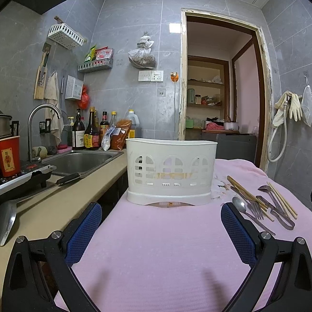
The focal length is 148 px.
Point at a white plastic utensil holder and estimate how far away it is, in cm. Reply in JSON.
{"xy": [171, 171], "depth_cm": 27.3}
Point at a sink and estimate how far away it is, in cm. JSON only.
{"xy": [79, 162], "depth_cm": 76.9}
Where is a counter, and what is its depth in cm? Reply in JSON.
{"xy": [46, 206], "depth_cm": 22.3}
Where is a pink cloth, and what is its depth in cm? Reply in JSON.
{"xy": [159, 252], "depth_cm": 16.8}
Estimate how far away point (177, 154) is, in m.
0.264
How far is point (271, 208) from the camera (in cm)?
25.5
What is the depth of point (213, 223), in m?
0.229
